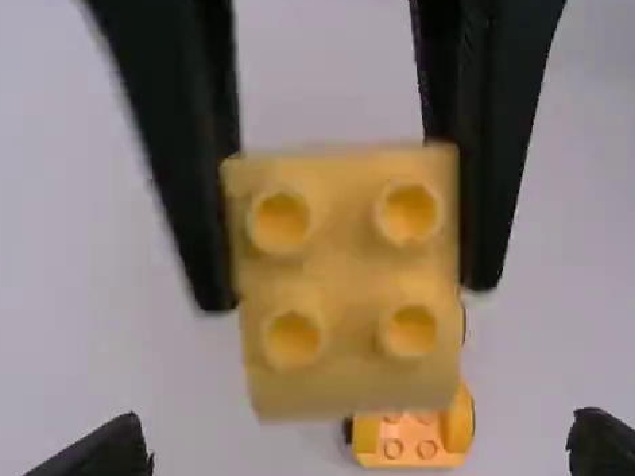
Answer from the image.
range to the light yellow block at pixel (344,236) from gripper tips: 4.4cm
